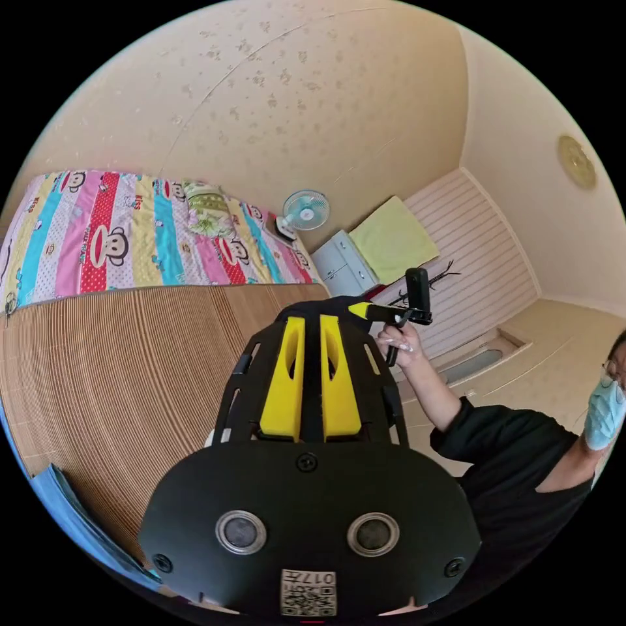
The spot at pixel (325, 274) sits 2.828 m from the camera.
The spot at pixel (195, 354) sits 0.600 m from the camera.
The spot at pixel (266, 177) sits 1.279 m from the camera.
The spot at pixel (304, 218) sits 1.522 m from the camera.
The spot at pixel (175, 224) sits 0.765 m from the camera.
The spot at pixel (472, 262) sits 2.182 m from the camera.
